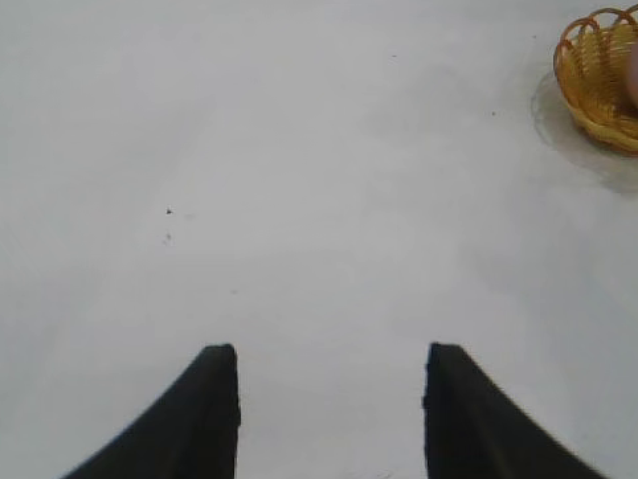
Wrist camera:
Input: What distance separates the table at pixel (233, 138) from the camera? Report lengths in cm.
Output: around 48.1 centimeters
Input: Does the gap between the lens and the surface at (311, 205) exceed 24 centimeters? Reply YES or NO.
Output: YES
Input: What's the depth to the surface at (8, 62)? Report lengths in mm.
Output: around 541 millimeters
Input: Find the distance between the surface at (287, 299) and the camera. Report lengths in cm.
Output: around 40.0 centimeters
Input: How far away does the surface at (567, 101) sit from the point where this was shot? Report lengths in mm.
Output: around 445 millimeters
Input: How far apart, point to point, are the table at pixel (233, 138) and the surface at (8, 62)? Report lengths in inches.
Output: around 8.0 inches
